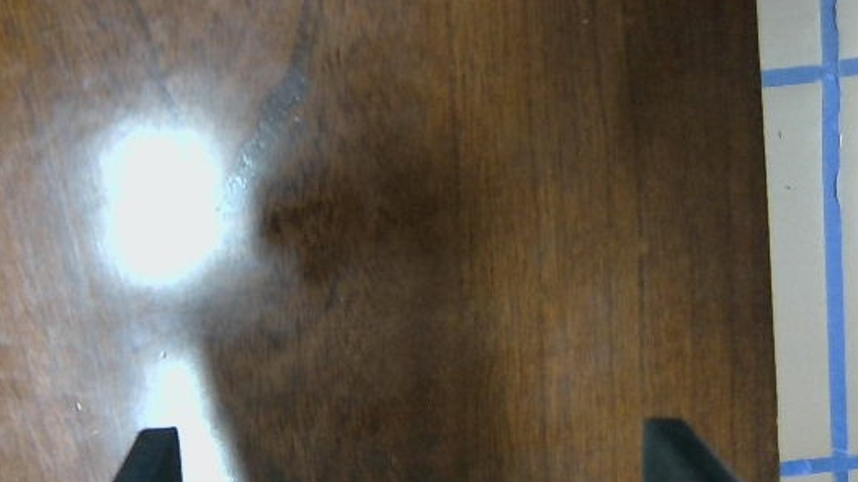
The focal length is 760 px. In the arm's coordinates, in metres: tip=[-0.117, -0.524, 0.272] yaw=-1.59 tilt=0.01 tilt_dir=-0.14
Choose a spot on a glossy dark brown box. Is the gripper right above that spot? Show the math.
Glossy dark brown box: at (312, 111)
Going straight down, the gripper lands at: (390, 338)
Offset right in the picture ≈ -0.021 m
Offset up in the picture ≈ 0.068 m
Picture right, in the arm's axes = (cos(yaw), sin(yaw)) = (cos(-1.59), sin(-1.59)) = (-0.019, -1.000)
Picture up, in the arm's axes = (-sin(yaw), cos(yaw)) = (1.000, -0.019)
Move = offset right × picture right + offset up × picture up = -0.021 × (-0.019, -1.000) + 0.068 × (1.000, -0.019) = (0.068, 0.020) m
Goal = tip + move = (-0.117, -0.524) + (0.068, 0.020) = (-0.049, -0.504) m
Length of the move = √(0.068² + 0.020²) = 0.071 m
Lined up (within 0.02 m)? 0.071 ≥ 0.02, so no
